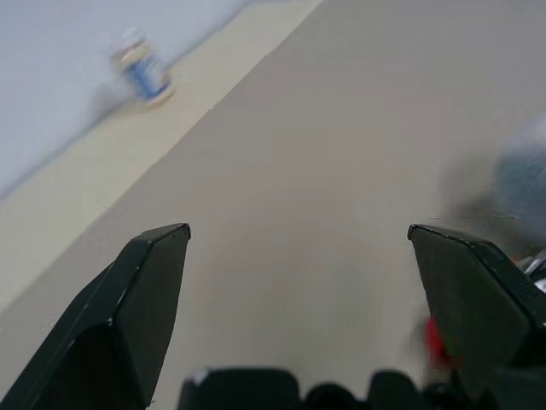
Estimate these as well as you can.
**Report the depth value at the spot at (251, 94). Give it in mm.**
The spot at (251, 94) appears at a camera distance of 416 mm.

**What's the depth of the spot at (195, 149) in this frame? Give it in mm.**
The spot at (195, 149) is at a depth of 372 mm.

**How far is the spot at (119, 272) from me, looking through this camera? Give it in mm.**
From the lens, the spot at (119, 272) is about 67 mm away.

**What's the camera depth reading for the spot at (525, 301)? Give it in mm.**
Looking through the camera, the spot at (525, 301) is about 61 mm away.

